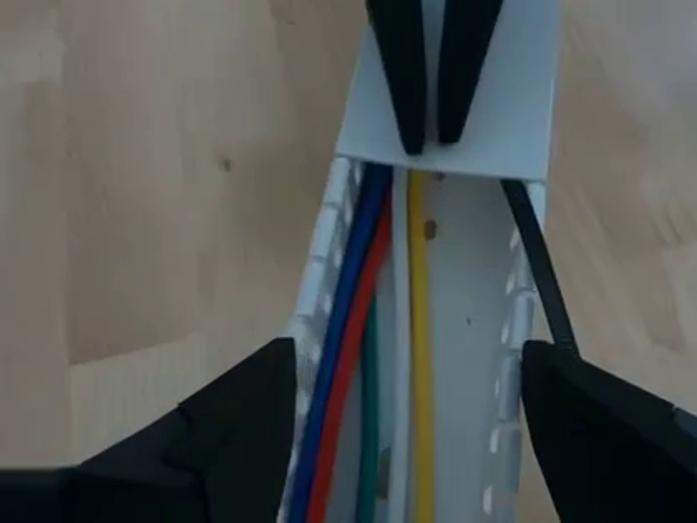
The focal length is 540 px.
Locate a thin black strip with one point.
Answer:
(545,278)

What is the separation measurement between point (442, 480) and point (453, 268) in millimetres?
61

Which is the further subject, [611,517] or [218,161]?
[218,161]

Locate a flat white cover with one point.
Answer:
(480, 88)

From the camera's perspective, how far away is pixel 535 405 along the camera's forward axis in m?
0.096

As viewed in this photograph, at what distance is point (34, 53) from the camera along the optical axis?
226mm

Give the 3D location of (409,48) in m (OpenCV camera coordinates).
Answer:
(0.013, -0.047, 0.121)

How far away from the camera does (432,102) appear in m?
0.132

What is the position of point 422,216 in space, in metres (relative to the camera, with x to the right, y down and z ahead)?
(0.023, -0.014, 0.169)

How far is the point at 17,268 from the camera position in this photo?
18.6 centimetres

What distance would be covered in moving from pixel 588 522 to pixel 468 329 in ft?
0.261

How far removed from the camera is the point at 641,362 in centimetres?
15.3

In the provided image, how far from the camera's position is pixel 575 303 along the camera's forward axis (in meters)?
0.162

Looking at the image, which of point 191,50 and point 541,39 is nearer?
point 541,39

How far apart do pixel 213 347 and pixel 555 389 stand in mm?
110

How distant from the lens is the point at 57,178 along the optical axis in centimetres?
19.9

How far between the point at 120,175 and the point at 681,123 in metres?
0.197

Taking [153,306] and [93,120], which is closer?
[153,306]

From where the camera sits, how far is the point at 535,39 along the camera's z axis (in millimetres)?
142
